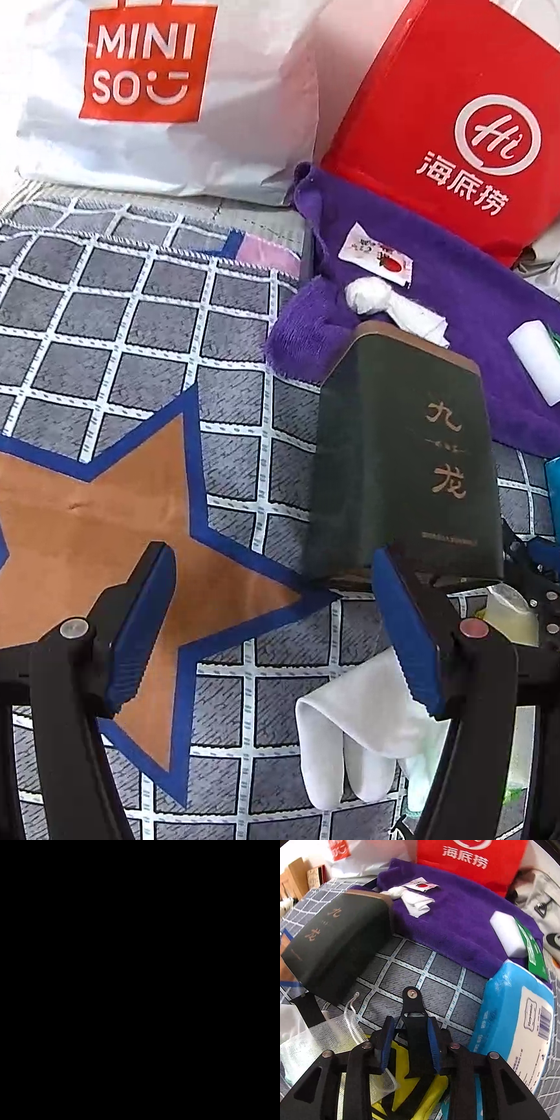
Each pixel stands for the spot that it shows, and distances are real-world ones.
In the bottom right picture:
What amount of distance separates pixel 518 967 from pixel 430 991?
9.8 cm

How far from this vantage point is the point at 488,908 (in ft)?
0.73

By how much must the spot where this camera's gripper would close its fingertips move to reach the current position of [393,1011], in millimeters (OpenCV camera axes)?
(-19, -11, 4)

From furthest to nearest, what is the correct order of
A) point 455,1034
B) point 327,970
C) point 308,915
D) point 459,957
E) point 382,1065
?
point 308,915
point 459,957
point 455,1034
point 327,970
point 382,1065

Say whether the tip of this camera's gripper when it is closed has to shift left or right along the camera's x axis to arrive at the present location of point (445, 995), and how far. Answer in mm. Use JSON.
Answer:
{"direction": "right", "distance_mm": 35}

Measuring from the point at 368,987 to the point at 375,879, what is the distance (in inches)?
7.90

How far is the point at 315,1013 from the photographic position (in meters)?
0.09

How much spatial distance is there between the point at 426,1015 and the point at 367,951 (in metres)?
0.09

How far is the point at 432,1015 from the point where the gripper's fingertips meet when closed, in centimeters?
2.3

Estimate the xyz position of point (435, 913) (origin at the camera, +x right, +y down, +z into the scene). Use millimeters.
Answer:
(26, -105, 192)

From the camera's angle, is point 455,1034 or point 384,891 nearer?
point 455,1034

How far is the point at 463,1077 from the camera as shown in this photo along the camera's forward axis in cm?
5.1

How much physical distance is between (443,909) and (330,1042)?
9.31 inches

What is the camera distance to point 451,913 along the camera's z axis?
0.20 metres

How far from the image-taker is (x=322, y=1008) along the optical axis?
122 mm

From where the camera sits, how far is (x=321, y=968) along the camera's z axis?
0.272 feet

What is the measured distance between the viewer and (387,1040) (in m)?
0.08

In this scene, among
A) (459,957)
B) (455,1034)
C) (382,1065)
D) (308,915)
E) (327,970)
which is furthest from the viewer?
(308,915)

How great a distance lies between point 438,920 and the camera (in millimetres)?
185

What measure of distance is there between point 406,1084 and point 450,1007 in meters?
0.09

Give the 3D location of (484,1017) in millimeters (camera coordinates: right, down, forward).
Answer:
(64, 37, 118)

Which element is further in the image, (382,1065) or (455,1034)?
(455,1034)

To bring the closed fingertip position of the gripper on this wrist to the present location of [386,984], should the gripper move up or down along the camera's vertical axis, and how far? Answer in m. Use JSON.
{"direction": "up", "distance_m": 0.038}

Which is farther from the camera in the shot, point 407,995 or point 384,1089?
point 407,995

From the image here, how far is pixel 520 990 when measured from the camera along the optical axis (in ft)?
0.30

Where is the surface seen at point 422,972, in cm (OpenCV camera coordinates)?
(0.3, -0.9, 15.2)

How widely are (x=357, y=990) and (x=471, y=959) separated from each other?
13.3cm
